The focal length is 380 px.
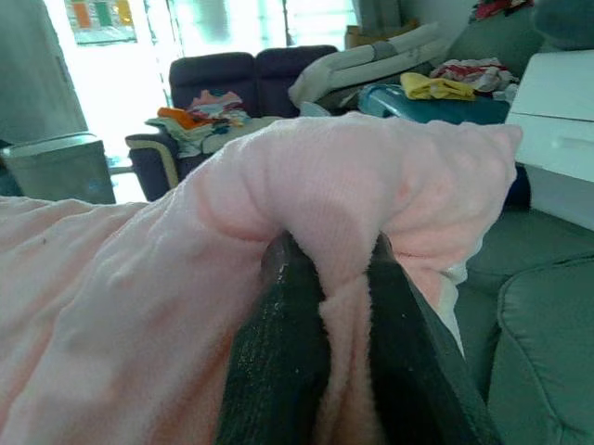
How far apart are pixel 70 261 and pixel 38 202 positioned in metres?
0.079

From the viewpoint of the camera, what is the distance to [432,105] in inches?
38.31

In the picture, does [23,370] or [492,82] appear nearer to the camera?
[23,370]

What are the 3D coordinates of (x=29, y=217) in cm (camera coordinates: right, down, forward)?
(-12.7, -0.3, 18.1)

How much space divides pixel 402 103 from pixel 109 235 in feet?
3.320

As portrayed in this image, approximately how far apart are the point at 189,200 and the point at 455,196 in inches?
3.11

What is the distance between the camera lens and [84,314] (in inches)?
4.04

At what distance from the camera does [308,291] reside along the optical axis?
6.4 cm

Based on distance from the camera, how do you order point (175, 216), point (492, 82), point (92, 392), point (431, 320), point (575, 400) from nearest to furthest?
point (431, 320) → point (92, 392) → point (175, 216) → point (575, 400) → point (492, 82)

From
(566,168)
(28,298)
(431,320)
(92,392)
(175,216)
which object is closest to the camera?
(431,320)

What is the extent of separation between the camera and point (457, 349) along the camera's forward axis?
0.199 feet

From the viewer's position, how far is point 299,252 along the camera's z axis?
0.248 feet

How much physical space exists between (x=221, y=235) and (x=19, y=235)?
127 millimetres

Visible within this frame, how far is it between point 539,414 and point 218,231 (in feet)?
2.121

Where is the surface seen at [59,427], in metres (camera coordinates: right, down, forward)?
(-0.049, 0.043, 0.080)

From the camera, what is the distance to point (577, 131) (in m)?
0.625

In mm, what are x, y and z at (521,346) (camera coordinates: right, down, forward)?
(318, 172, 526)

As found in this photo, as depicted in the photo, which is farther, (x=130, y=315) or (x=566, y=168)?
(x=566, y=168)

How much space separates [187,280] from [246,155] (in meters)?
0.035

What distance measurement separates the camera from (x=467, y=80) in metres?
1.272

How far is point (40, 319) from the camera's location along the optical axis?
0.125 m

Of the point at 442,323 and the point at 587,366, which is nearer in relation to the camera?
the point at 442,323

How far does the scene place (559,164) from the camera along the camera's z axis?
0.649 meters
